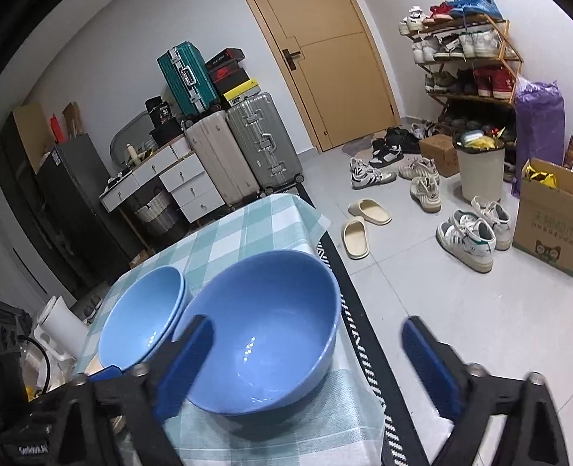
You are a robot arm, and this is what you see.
In the depth comparison of the bin at (x=480, y=167) and the spot at pixel (x=513, y=239), the closer one is the spot at pixel (x=513, y=239).
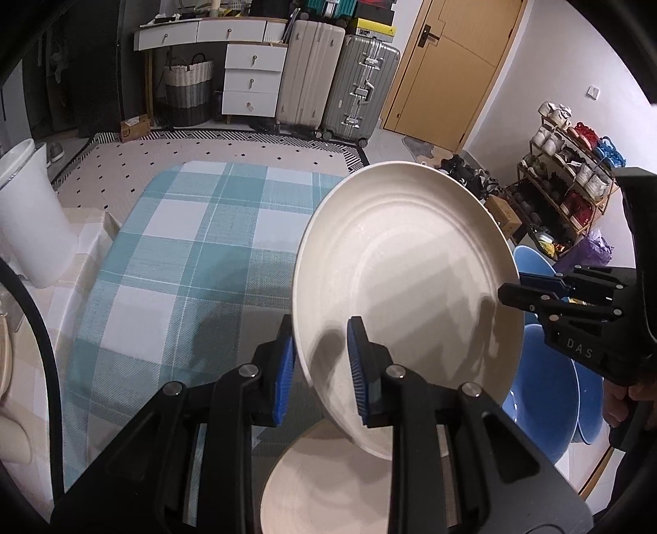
In the depth comparison of the large cream plate at (x=407, y=288) and the spot at pixel (x=226, y=270), the closer one is the large cream plate at (x=407, y=288).
